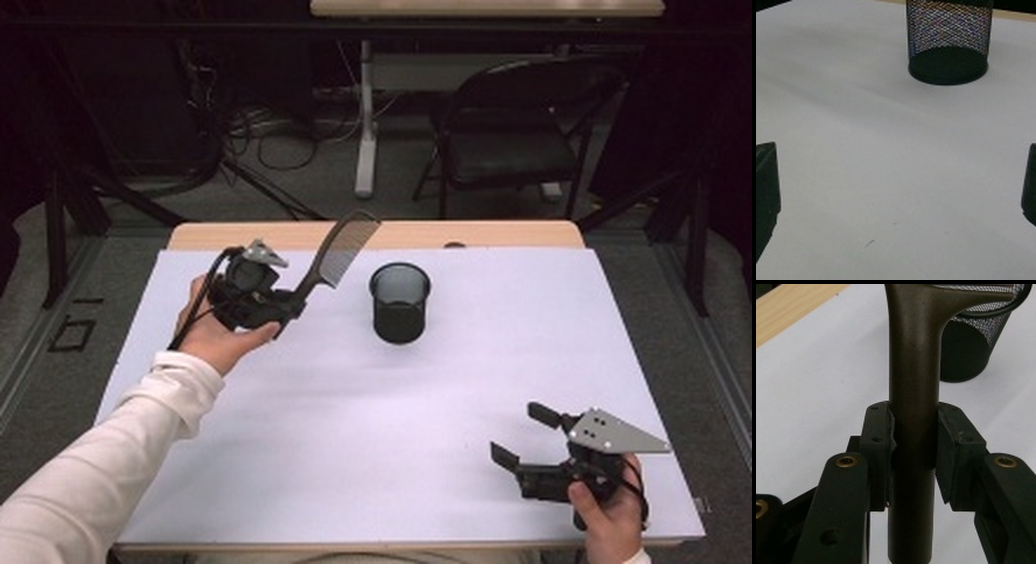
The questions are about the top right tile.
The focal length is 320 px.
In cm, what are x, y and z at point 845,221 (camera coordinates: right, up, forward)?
(-3.2, -5.0, 19.6)

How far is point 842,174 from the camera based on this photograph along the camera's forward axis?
229mm

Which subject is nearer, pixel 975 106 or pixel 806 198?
pixel 806 198

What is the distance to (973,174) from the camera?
221 millimetres

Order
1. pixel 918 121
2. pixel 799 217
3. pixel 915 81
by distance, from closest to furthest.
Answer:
pixel 799 217, pixel 918 121, pixel 915 81

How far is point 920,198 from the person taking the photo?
0.679ft

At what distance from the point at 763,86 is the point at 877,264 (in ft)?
0.841

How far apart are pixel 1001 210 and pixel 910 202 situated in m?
0.055

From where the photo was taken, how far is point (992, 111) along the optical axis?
0.914 ft

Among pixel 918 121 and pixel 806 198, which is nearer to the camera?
pixel 806 198

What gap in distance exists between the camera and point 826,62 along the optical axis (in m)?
0.385

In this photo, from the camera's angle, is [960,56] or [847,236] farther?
[960,56]

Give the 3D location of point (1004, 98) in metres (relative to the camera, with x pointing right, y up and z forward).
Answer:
(0.096, 0.037, 0.292)

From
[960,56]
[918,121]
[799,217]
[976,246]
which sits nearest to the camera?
[976,246]

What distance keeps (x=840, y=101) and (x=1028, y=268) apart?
215mm

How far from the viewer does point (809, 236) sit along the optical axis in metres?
0.189

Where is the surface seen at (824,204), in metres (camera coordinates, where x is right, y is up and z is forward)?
(-0.047, -0.042, 0.208)

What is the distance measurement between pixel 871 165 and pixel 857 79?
0.141 meters

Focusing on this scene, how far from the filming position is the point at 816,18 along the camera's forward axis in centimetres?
52.8

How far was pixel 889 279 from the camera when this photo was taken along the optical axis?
0.542 ft

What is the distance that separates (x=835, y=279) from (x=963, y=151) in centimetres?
12.8

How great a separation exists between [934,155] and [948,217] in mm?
56

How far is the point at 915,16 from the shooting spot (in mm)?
291
